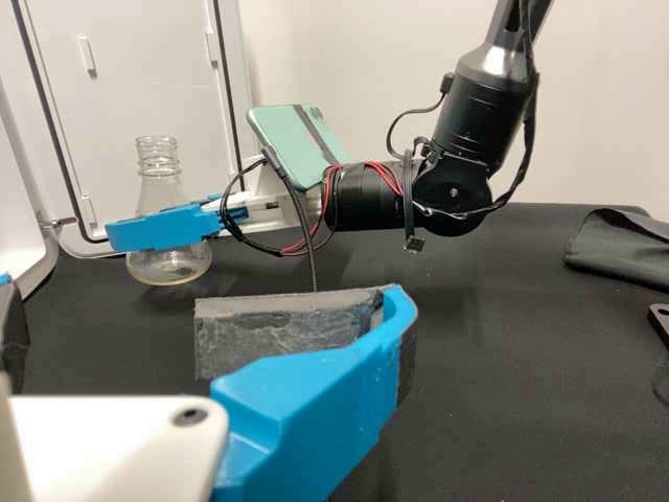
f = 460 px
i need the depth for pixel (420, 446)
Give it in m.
0.314 metres
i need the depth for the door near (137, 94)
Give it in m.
0.551 metres
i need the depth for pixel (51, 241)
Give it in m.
0.567 metres
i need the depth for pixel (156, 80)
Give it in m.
0.554 metres
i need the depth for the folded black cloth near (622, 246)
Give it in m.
0.558 metres
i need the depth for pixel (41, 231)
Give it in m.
0.551 metres
